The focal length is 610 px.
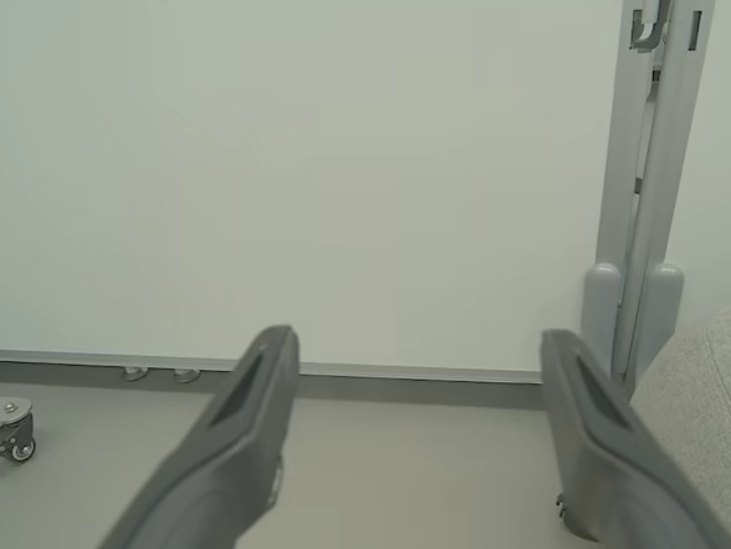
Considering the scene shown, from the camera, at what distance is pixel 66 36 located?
67.9 centimetres

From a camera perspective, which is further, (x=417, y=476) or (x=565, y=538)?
(x=417, y=476)

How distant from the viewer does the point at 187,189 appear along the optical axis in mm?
741

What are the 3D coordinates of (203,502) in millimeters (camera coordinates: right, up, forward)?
(-20, -29, 77)

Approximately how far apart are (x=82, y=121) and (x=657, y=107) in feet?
2.07

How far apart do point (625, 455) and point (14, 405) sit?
2.956ft

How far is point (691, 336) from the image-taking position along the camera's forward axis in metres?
0.42

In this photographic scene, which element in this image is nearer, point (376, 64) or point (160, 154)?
point (376, 64)

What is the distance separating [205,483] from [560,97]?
2.001 feet

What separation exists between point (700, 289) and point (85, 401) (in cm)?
86.2

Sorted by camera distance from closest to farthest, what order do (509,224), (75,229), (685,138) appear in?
(685,138) < (509,224) < (75,229)

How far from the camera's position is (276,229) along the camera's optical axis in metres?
0.74

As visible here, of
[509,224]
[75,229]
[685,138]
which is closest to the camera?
[685,138]

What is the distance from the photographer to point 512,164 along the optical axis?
651 mm

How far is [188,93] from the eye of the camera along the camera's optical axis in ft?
2.24

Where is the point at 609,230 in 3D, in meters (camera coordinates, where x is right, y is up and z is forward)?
(0.272, 0.048, 0.666)

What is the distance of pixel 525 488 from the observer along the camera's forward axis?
69.7 centimetres

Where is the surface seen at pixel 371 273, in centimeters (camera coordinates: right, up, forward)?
(0.8, 0.1, 74.7)

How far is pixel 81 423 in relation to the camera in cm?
88.6

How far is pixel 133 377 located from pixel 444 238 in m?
0.56

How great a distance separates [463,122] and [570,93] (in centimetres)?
11.0

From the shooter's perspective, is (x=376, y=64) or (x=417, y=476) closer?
(x=376, y=64)

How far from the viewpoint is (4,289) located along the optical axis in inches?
34.22
